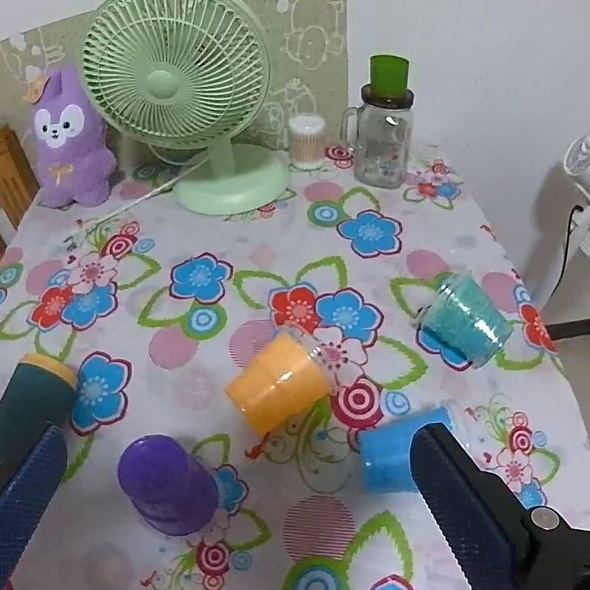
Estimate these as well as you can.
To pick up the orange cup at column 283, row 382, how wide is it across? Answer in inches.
3.2 in, roughly.

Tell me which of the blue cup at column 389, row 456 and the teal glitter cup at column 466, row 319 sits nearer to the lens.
The blue cup, by the look of it.

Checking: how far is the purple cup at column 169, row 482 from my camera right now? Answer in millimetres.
Around 271 mm.

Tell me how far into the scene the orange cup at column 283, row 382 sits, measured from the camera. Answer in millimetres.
Close to 338 mm.

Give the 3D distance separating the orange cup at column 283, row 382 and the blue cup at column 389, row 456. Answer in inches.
I get 4.1 in.

